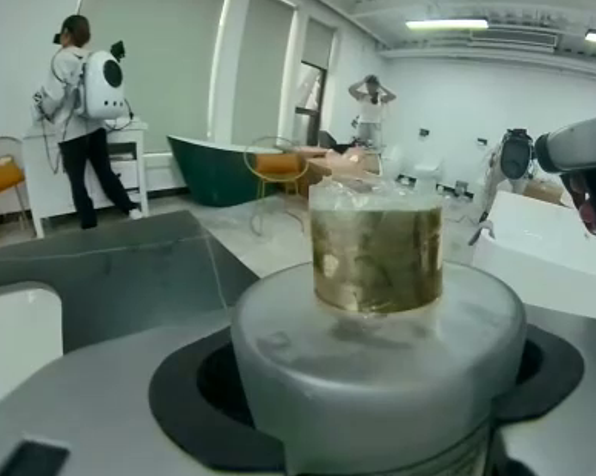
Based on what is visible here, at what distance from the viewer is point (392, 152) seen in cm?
400.7

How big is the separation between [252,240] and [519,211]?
2042 millimetres

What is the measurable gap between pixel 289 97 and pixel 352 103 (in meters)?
1.394

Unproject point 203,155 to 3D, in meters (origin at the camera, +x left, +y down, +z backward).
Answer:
(0.869, -0.688, -2.029)

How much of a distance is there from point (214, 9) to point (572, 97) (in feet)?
17.446

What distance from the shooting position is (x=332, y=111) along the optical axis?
3.583 m

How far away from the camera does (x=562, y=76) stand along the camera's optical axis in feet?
4.651

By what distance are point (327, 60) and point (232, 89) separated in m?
1.823

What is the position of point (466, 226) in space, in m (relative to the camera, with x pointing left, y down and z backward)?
(-1.940, -0.056, -2.261)

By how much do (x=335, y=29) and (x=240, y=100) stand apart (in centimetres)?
207.3

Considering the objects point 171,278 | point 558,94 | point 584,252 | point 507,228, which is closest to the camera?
point 171,278

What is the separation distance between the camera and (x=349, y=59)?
10.588 feet

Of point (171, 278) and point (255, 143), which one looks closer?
point (171, 278)

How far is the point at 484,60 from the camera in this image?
2.275 meters

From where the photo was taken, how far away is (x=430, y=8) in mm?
1794

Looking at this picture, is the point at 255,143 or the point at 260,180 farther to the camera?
the point at 255,143

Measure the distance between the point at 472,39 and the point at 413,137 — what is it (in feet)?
6.971

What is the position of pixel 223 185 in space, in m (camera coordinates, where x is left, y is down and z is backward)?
(0.743, -0.494, -2.311)

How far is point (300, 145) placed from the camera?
3.818 m

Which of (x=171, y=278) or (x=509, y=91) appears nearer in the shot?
(x=171, y=278)

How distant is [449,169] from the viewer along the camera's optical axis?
11.467 ft

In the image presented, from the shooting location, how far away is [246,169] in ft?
7.628

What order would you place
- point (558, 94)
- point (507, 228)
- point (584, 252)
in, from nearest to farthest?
point (584, 252) → point (507, 228) → point (558, 94)
